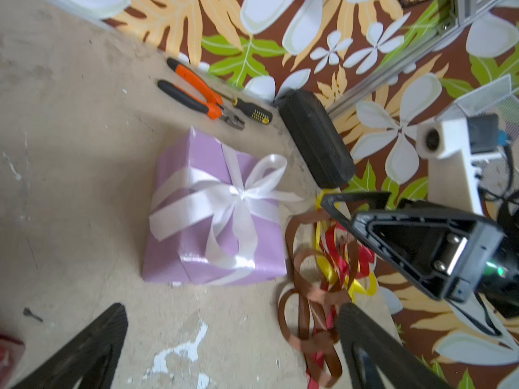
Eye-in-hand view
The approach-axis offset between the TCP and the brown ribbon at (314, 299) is 15.8 cm.
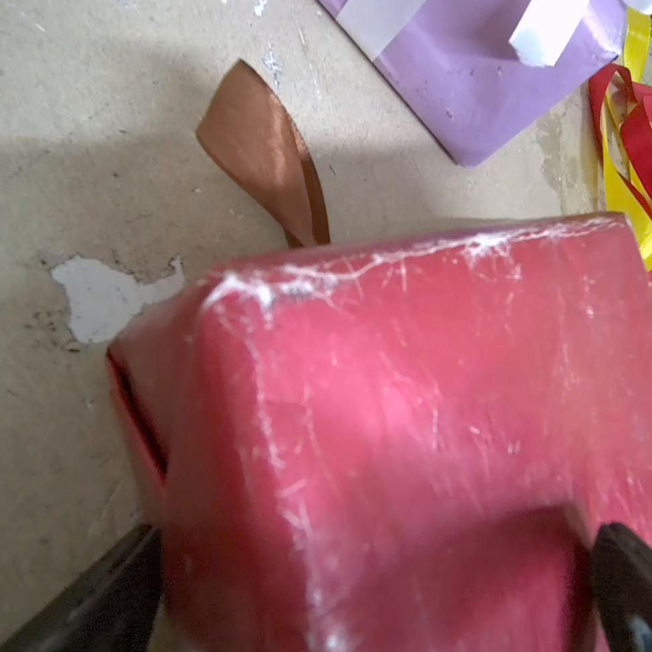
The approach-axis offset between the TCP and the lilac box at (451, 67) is 13.4 cm.
